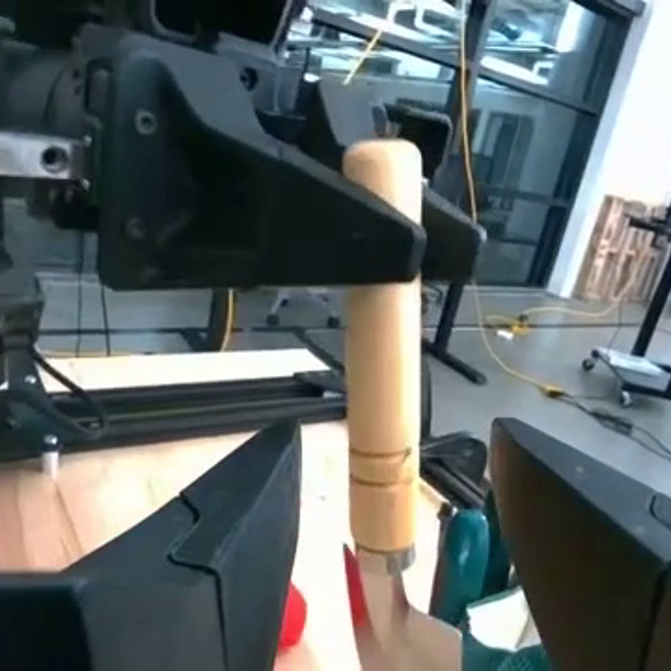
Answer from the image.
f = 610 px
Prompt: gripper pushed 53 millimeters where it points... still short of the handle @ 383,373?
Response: No

